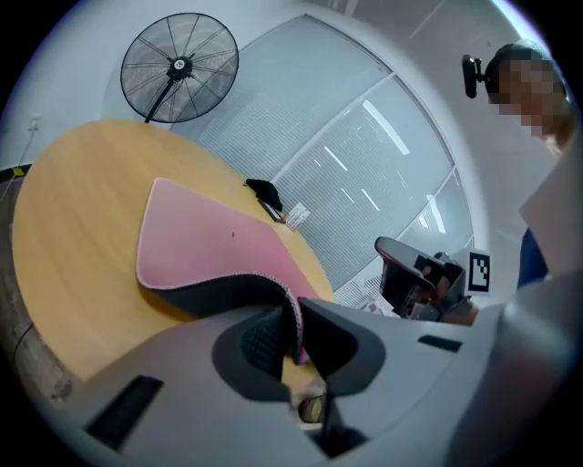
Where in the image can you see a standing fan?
(179,67)

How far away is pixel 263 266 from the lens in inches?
11.31

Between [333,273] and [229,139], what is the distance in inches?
53.14

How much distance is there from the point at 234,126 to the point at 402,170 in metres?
1.305

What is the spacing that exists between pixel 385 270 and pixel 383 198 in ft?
3.265

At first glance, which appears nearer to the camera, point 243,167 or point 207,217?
point 207,217

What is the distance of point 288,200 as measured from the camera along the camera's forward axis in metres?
0.962

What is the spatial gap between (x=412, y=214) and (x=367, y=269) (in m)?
0.630

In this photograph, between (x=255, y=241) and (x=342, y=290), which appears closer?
(x=255, y=241)

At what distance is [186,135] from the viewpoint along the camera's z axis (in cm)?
78.4

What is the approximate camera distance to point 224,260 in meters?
0.214

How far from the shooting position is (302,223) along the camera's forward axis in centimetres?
101.6

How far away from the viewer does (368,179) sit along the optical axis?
2.944 feet

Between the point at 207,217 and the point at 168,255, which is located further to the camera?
the point at 207,217

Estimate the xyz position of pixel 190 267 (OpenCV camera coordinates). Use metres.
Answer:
(-0.132, 0.044, 0.156)

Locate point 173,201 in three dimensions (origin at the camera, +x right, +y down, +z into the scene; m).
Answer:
(-0.216, -0.061, 0.204)

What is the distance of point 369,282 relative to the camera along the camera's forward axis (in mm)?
1176

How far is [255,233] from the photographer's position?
372 millimetres
